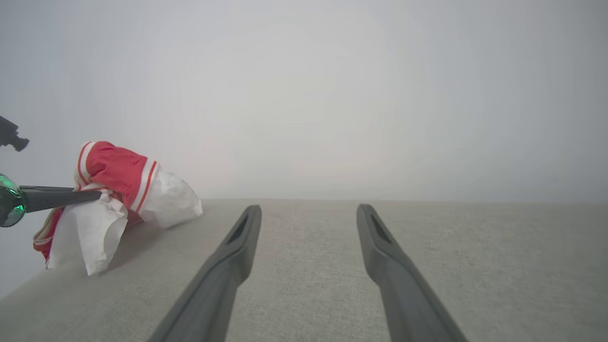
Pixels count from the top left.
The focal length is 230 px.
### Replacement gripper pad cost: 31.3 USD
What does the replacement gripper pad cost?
31.3 USD

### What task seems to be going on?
A robot seems to be handling a piece of cloth.

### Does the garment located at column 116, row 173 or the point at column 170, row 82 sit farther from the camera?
the point at column 170, row 82

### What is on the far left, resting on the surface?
Red and white crumpled cloth

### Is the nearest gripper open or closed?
The gripper is open.

